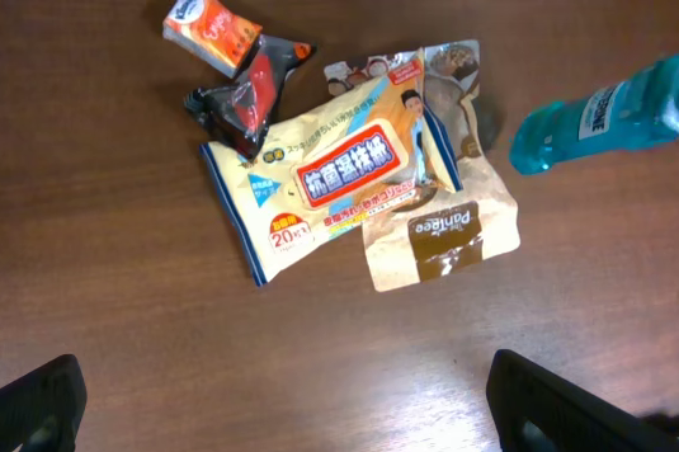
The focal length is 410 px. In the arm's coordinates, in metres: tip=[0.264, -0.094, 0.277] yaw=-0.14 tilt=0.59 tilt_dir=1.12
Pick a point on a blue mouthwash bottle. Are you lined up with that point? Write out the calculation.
Blue mouthwash bottle: pixel (636, 114)
Going straight down, the gripper lands at: (222, 296)
Offset right in the image: about 0.287 m
Offset up in the image: about 0.140 m
Image right, in the arm's axes = (cos(yaw), sin(yaw)) = (cos(-0.14), sin(-0.14)) = (0.990, -0.140)
Image up, in the arm's axes = (-sin(yaw), cos(yaw)) = (0.140, 0.990)
Move = offset right * image right + offset up * image up = 0.287 * (0.990, -0.140) + 0.140 * (0.140, 0.990) = (0.304, 0.098) m
Goal = tip + move = (0.264, -0.094) + (0.304, 0.098) = (0.568, 0.004) m
Distance to move = sqrt(0.304^2 + 0.098^2) = 0.319 m
Lined up (within 0.02 m)? 0.319 >= 0.02, so no
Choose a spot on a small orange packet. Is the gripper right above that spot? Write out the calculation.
Small orange packet: pixel (210, 32)
Going straight down, the gripper lands at: (222, 296)
Offset right in the image: about -0.020 m
Offset up in the image: about 0.229 m
Image right, in the arm's axes = (cos(yaw), sin(yaw)) = (cos(-0.14), sin(-0.14)) = (0.990, -0.140)
Image up, in the arm's axes = (-sin(yaw), cos(yaw)) = (0.140, 0.990)
Move = offset right * image right + offset up * image up = -0.020 * (0.990, -0.140) + 0.229 * (0.140, 0.990) = (0.012, 0.230) m
Goal = tip + move = (0.264, -0.094) + (0.012, 0.230) = (0.276, 0.136) m
Distance to move = sqrt(0.012^2 + 0.230^2) = 0.230 m
Lined up (within 0.02 m)? 0.230 >= 0.02, so no
